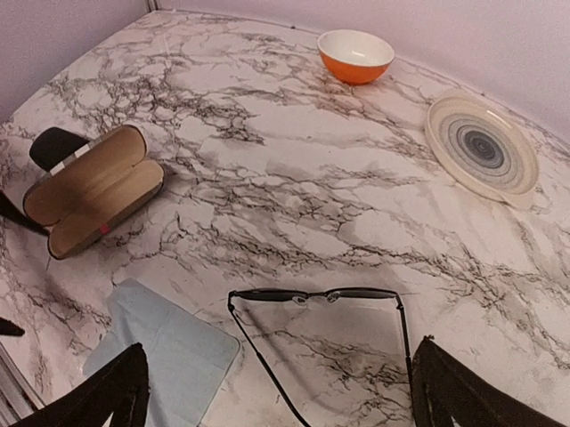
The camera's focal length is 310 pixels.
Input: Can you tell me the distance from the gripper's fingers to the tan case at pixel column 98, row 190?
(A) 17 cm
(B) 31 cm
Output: B
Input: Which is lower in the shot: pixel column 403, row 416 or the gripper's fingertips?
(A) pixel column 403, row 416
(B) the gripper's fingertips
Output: A
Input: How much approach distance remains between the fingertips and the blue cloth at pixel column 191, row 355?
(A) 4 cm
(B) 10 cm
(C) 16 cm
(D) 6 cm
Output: B
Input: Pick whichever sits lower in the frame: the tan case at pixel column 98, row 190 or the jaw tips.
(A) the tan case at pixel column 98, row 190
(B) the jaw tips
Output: B
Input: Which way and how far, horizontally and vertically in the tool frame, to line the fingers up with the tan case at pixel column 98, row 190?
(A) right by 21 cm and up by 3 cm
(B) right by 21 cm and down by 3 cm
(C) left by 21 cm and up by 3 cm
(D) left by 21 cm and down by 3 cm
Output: D
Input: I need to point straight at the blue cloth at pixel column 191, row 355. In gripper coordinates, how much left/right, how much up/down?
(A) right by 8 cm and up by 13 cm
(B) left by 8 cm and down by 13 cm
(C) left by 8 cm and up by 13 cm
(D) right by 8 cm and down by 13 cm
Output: B
